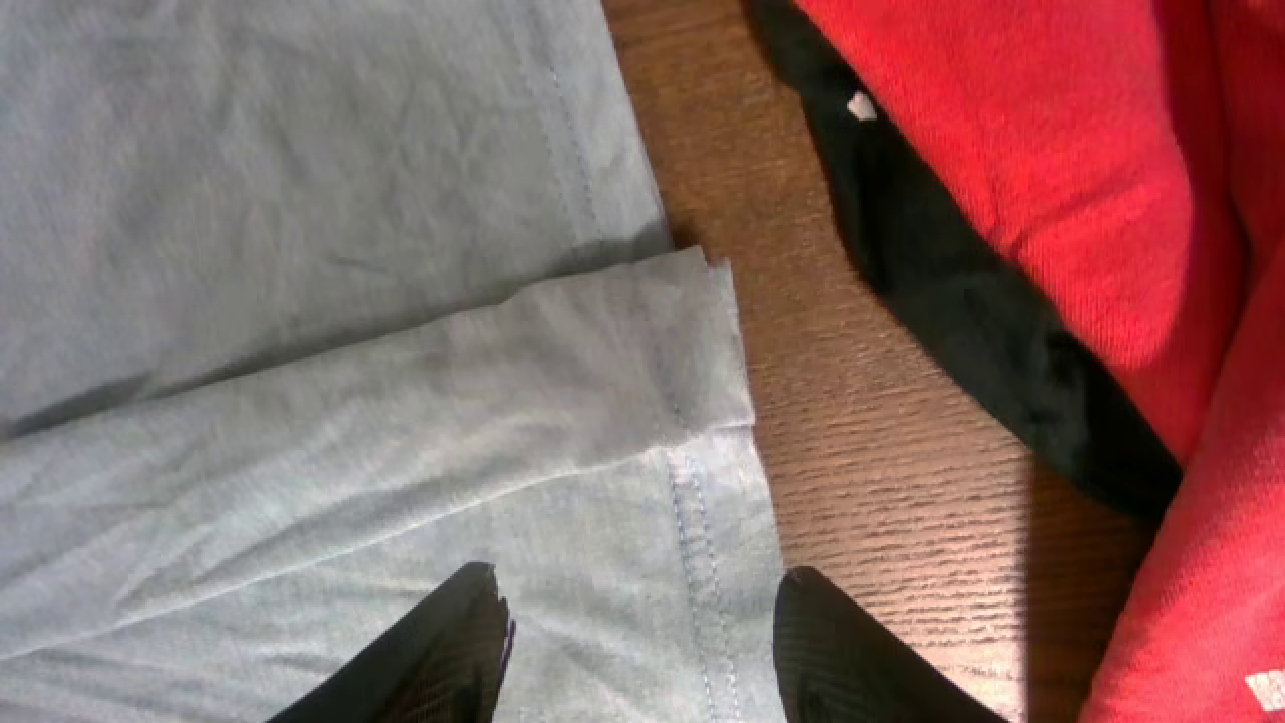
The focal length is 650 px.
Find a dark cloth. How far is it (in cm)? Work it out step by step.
Pixel: (978, 318)
Edge pixels: (892, 313), (981, 237)
Size in the image = √((981 - 892)² + (313 - 237)²) = 117 px
Real size ≈ 2.2 cm
Depth = focal length × real size / size in the image = 650 × 2.2 / 117 = 12.2 cm
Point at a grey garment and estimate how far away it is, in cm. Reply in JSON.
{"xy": [237, 515], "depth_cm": 15.9}
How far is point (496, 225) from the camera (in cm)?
14.7
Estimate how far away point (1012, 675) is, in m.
0.153
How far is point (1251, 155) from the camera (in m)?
0.117
